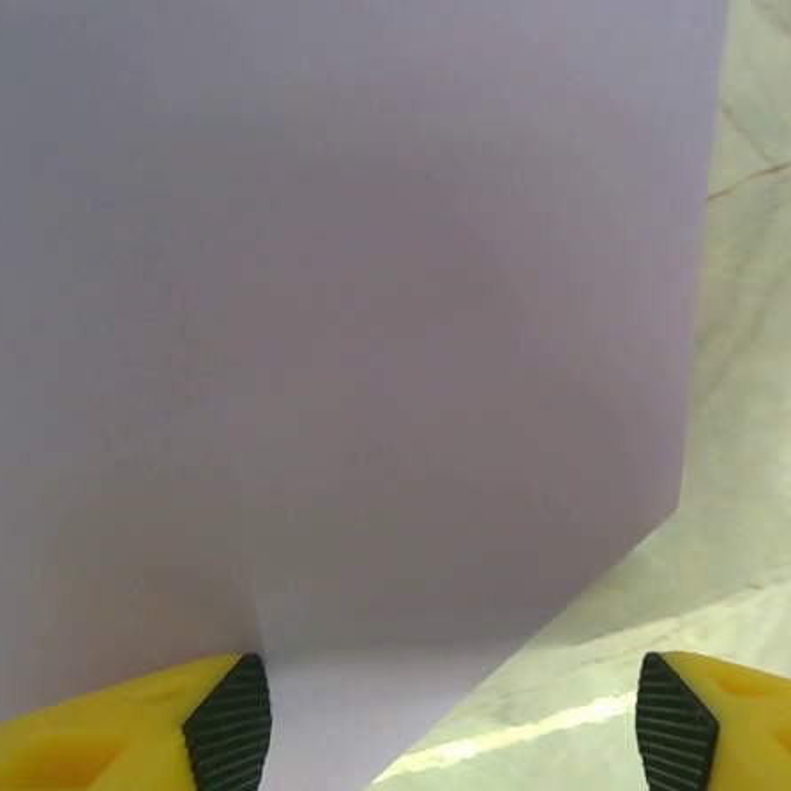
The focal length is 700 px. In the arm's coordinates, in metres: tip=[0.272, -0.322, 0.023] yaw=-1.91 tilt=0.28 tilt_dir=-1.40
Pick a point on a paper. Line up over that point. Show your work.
Paper: at (295, 301)
Spot straight below the gripper: (440, 663)
Gap right in the image ~ -0.016 m
Gap up in the image ~ 0.052 m
Image right, in the arm's axes = (cos(yaw), sin(yaw)) = (cos(-1.91), sin(-1.91)) = (-0.333, -0.943)
Image up, in the arm's axes = (-sin(yaw), cos(yaw)) = (0.943, -0.333)
Move = gap right * image right + gap up * image up = -0.016 * (-0.333, -0.943) + 0.052 * (0.943, -0.333) = (0.054, -0.002) m
Goal = tip + move = (0.272, -0.322) + (0.054, -0.002) = (0.326, -0.324) m
Length of the move = sqrt(0.054**2 + (-0.002)**2) = 0.054 m
Lined up before moving (within 0.02 m)? 0.054 >= 0.02, so no
